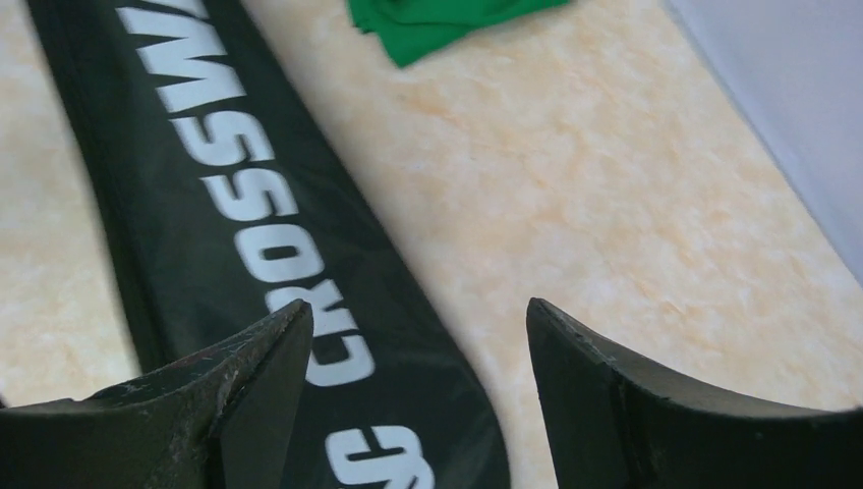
1. Compared with the jaws, is the long black bag at (243, 231) on the left or the right?
Left, that's it.
2. how far is the long black bag at (243, 231) in front of gripper along the direction its pointing
I need it in cm.
12.2 cm in the pointing direction.
